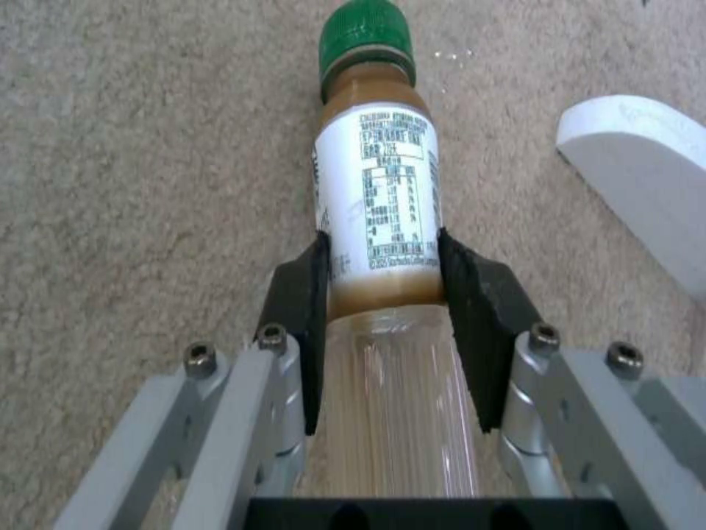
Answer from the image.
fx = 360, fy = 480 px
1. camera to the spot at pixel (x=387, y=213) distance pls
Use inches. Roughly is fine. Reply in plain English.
Around 5 in.
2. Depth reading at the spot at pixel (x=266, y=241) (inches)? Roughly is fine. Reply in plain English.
About 6 in.
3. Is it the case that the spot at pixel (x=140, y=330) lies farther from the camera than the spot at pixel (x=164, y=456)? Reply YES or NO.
YES
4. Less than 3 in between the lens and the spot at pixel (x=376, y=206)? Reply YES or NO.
NO
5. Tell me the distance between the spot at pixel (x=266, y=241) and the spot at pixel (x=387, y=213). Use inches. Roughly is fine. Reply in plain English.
Around 2 in, point to point.
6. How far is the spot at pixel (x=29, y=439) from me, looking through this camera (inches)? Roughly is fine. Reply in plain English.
The spot at pixel (x=29, y=439) sits about 4 in away.
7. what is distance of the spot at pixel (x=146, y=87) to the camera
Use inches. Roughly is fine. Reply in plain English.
Depth: 5 in.
